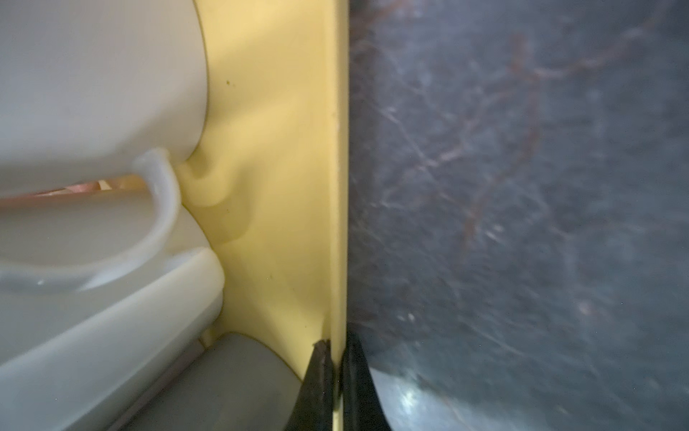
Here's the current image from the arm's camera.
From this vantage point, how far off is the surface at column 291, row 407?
~97mm
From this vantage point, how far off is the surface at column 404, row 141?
~65mm
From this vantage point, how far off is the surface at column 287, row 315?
~102mm
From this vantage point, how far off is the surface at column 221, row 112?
~85mm
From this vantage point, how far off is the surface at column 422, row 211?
~68mm
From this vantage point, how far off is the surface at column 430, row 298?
~75mm
